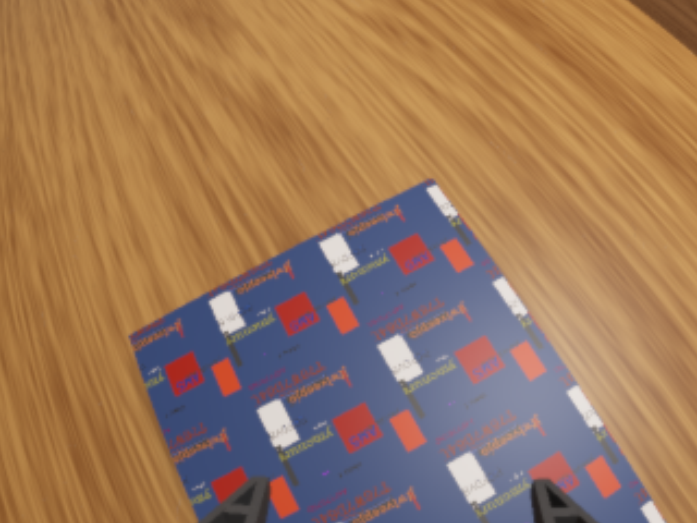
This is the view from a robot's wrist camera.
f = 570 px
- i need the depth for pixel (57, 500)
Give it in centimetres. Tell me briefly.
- Looks like 23.5 cm.
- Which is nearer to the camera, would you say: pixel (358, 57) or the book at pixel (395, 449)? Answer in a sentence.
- I'd say the book at pixel (395, 449).
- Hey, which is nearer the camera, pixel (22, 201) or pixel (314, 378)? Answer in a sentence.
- That's pixel (314, 378).
